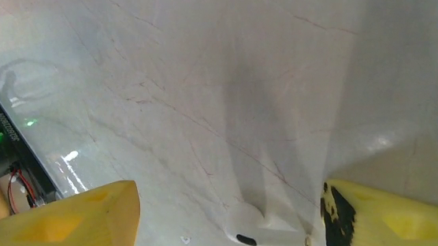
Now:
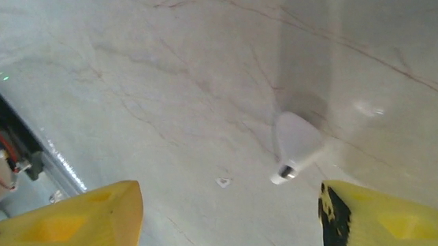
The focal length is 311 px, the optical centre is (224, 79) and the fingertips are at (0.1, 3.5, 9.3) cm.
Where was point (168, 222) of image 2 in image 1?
out of view
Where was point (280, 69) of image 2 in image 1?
[209, 161]
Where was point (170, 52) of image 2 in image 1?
[139, 133]
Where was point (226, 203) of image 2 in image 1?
out of view
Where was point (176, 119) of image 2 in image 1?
[148, 184]
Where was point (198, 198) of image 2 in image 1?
out of view
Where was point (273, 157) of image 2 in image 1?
[215, 225]
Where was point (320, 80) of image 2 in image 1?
[235, 173]
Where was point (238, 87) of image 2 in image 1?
[185, 168]
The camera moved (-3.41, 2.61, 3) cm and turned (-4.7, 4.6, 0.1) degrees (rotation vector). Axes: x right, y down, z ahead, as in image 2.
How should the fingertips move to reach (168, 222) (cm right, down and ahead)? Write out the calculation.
Same point in image 1: out of view, so can't triangulate
Estimated depth ≈ 19.3 cm
Right of the camera = (x - centre x) * depth / focal length = (168 - 224) * 19.3 / 311 = -3.5 cm
Down from the camera = (y - centre y) * depth / focal length = (222 - 79) * 19.3 / 311 = 8.9 cm
From the fingertips = (right, down, depth) - fingertips = (-3.5, 8.9, 19.3) - (0.1, 3.5, 9.3) = (-3.6, 5.4, 10.0) cm
Would closing now pinch that exact spot? no
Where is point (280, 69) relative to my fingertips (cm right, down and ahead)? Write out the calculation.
Same point in image 1: (209, 161)
Lens distortion: small
Without the rotation = (209, 161) rotated by (4.7, -4.6, -0.1) degrees = (184, 135)
Shift in x = 184 - 280 = -96 px
Pixels from centre = 184 - 224 = -40 px
Depth = (focal length * move right - pixels from centre * move ahead) / shift = (311 * (-3.41) - (-40) * 3) / (-96) = (-1060.51 - (-120)) / (-96) = -940.51 / (-96) = 9.8 cm
Right of the camera = (x - centre x) * depth / focal length = (280 - 224) * 9.8 / 311 = 1.8 cm
Down from the camera = (y - centre y) * depth / focal length = (69 - 79) * 9.8 / 311 = -0.3 cm
From the fingertips = (right, down, depth) - fingertips = (1.8, -0.3, 9.8) - (0.1, 3.5, 9.3) = (1.7, -3.8, 0.5) cm
Would closing now pinch that exact spot? no
